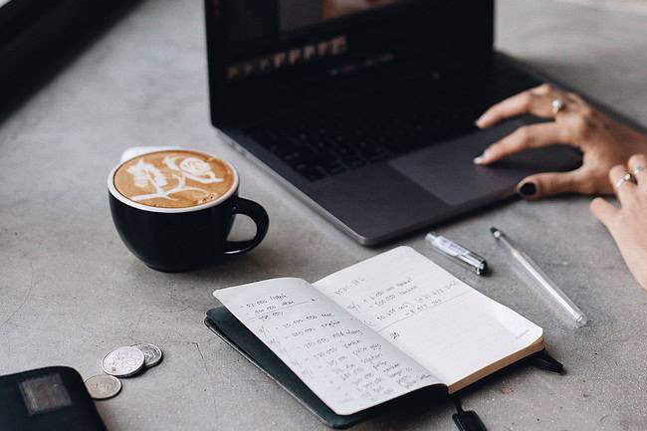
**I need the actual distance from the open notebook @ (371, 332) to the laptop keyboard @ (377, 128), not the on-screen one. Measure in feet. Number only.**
0.9

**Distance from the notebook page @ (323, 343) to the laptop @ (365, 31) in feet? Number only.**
1.3

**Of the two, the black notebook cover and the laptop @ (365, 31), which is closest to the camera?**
black notebook cover

